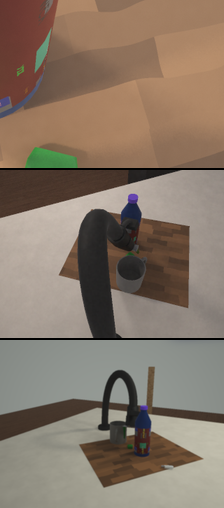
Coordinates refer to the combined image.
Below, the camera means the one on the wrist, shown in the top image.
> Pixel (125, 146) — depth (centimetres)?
~16.5 centimetres
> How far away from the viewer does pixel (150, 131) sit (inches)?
~6.8 inches
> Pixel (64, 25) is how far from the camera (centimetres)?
~17.4 centimetres
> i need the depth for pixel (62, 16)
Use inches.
~6.9 inches
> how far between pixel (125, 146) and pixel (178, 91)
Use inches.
~1.9 inches
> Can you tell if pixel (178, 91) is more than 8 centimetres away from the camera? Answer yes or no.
Yes
